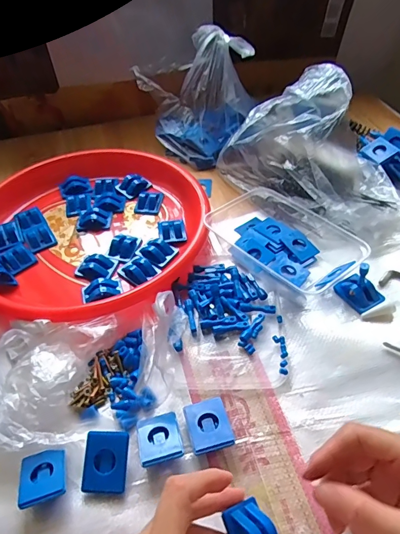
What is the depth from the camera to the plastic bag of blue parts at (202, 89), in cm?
60.3
